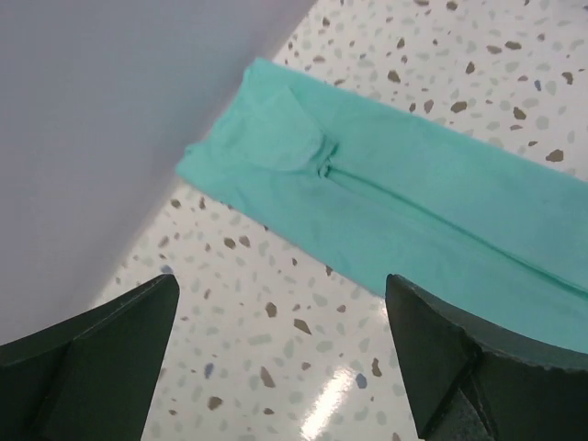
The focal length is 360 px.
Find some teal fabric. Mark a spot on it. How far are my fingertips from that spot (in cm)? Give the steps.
Where the fingertips would meet: pixel (280, 282), depth: about 14.8 cm
Teal fabric: pixel (378, 190), depth: about 45.9 cm
Ahead = object depth - fingertip depth = 45.9 - 14.8 = 31.1 cm
Right of the fingertips: about 10.9 cm
Down from the fingertips: about -6.6 cm
Total distance = sqrt(ahead^2 + right^2 + down^2) = sqrt(31.1^2 + 10.9^2 + (-6.6)^2) = 33.6 cm
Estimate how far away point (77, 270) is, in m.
0.518
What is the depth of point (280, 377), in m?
0.421
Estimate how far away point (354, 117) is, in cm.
50.3
